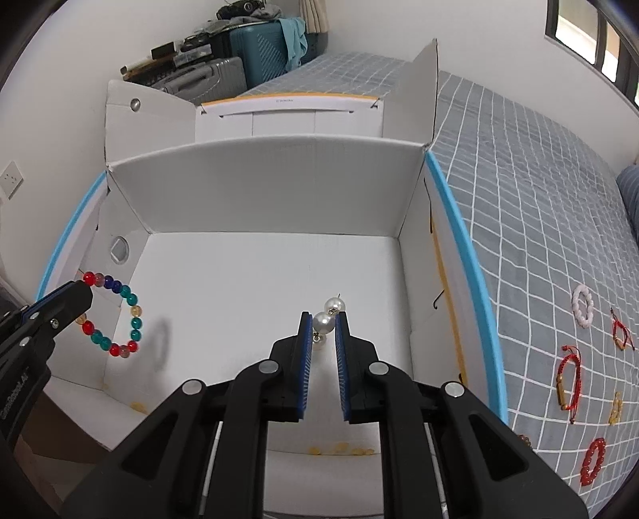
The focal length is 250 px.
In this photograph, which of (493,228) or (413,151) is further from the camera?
(493,228)

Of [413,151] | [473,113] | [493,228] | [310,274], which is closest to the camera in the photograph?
[413,151]

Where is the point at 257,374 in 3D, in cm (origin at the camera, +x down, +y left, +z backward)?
(3.6, 2.1, -6.9)

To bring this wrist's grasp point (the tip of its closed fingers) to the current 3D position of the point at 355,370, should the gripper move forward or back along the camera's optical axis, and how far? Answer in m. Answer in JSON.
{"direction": "back", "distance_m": 0.053}

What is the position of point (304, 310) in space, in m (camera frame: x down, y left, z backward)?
(0.047, 0.021, -0.226)

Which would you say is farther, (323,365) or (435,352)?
(323,365)

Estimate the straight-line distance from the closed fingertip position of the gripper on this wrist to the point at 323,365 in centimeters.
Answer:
8.6

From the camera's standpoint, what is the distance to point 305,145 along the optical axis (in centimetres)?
18.5

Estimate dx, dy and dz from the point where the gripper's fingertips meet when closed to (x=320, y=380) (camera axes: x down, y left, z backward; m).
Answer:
(0.065, 0.006, -0.060)

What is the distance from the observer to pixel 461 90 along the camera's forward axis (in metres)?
0.646

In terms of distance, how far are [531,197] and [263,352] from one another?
0.538 m

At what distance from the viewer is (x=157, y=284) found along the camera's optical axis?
0.776 ft

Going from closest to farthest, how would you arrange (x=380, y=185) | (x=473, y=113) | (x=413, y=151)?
(x=413, y=151)
(x=380, y=185)
(x=473, y=113)

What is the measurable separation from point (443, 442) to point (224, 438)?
5.8 centimetres

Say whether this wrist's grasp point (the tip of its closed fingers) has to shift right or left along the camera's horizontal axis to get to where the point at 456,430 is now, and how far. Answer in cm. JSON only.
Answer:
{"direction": "right", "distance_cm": 3.2}

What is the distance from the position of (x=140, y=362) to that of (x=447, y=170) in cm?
52.2

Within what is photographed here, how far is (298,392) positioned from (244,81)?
963 millimetres

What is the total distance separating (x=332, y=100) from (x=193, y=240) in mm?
316

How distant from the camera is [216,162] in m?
0.196

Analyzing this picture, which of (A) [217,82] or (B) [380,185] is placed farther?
(A) [217,82]

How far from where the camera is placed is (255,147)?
0.608 feet

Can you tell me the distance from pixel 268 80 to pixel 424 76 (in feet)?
2.753

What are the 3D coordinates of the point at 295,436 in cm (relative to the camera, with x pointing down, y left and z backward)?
(14.4, 2.5, -16.1)

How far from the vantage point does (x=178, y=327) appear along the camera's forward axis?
0.210 m

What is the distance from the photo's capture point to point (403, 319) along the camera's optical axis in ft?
0.717

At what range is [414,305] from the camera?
20.8 cm

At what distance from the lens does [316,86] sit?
2.160 ft
